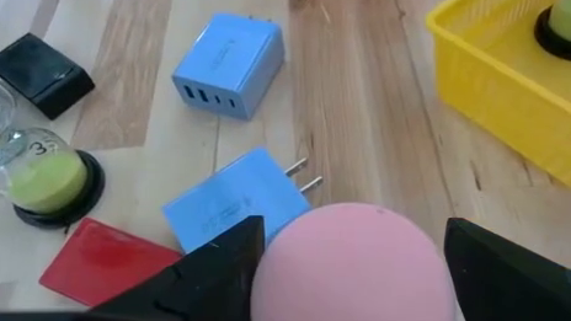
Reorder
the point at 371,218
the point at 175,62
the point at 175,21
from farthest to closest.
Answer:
1. the point at 175,21
2. the point at 175,62
3. the point at 371,218

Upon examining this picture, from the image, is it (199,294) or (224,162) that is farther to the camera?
(224,162)

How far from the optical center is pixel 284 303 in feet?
0.268

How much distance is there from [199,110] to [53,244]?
0.105 m

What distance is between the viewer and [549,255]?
17.3 cm

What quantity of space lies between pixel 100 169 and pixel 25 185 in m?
0.038

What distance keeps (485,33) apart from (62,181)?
0.798 feet

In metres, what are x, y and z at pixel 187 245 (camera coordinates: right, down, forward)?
(-0.041, 0.036, 0.172)

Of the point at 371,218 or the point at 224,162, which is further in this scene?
the point at 224,162

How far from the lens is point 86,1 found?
1.048 ft

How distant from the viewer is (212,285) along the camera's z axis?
69mm

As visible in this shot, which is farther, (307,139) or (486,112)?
(307,139)

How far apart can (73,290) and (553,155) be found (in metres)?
0.227

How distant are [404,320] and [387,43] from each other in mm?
215

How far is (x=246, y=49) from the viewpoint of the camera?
0.755ft

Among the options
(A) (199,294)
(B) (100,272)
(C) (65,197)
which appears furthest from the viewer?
(C) (65,197)

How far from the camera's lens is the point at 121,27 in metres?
0.298

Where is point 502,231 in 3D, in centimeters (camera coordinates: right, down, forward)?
(10.4, 3.4, 18.2)

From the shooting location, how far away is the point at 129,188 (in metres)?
0.223

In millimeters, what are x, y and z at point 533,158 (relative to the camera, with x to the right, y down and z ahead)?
(126, -1, 192)

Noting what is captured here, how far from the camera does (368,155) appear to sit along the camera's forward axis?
0.214 metres

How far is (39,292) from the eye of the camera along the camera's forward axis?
0.199 meters

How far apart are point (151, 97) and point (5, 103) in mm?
90
